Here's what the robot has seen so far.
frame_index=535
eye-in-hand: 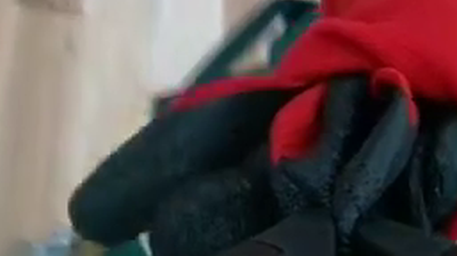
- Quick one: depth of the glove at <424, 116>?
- Estimated at 5 in.
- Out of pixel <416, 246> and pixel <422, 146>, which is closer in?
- Pixel <416, 246> is closest.
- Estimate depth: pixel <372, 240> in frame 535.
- Estimated at 3 in.
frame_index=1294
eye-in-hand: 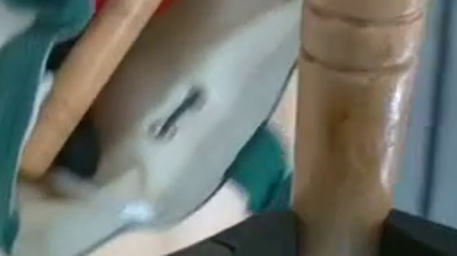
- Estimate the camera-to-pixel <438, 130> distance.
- It's about 83 in away.
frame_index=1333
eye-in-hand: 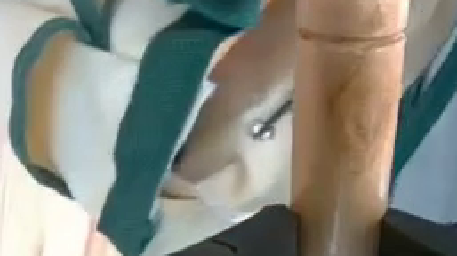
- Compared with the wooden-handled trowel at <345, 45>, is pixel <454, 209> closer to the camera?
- no
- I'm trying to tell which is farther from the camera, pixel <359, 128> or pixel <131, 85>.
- Pixel <131, 85> is the farther one.
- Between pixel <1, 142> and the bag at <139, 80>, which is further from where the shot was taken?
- My answer is pixel <1, 142>.
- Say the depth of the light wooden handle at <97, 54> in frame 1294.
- 9 in from the camera.
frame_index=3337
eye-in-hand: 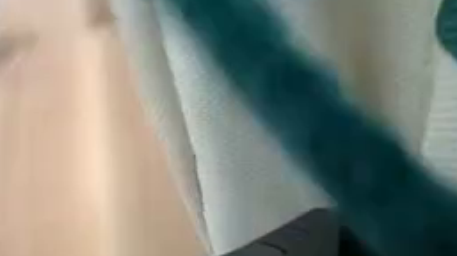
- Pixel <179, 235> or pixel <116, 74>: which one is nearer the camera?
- Pixel <179, 235>.
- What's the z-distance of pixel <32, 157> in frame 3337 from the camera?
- 8 in from the camera.
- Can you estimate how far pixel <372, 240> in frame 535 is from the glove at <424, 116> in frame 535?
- I get 2 in.
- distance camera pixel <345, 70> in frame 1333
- It's roughly 3 in from the lens.
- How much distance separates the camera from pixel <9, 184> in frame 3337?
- Roughly 8 in from the viewpoint.
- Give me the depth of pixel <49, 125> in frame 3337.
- About 9 in from the camera.
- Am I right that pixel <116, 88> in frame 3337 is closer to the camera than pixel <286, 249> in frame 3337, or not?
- no
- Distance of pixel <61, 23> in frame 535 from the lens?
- Close to 15 in.
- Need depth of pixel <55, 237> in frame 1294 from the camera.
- Close to 7 in.
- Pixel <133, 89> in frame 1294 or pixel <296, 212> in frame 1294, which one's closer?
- The nearer one is pixel <296, 212> in frame 1294.
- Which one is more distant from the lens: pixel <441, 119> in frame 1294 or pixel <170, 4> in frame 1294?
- Pixel <441, 119> in frame 1294 is the more distant one.
